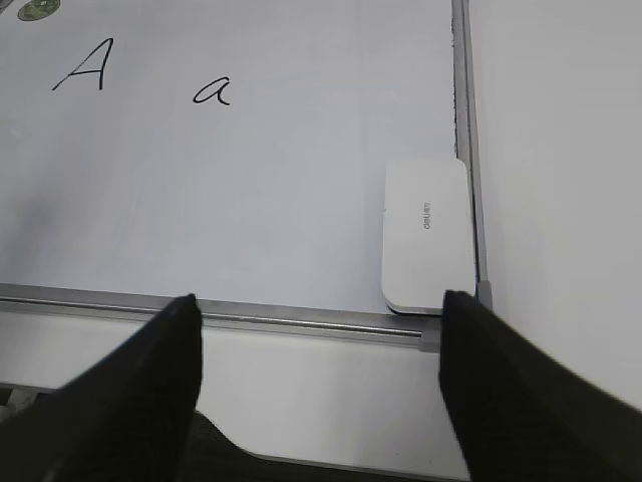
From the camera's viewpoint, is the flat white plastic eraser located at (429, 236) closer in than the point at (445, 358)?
Nope.
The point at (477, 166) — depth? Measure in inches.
17 in.
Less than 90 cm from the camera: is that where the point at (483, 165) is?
Yep.
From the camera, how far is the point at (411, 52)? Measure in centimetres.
52 cm.
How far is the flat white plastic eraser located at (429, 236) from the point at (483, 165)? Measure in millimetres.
118 mm.
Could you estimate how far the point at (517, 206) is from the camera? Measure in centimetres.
40 cm.
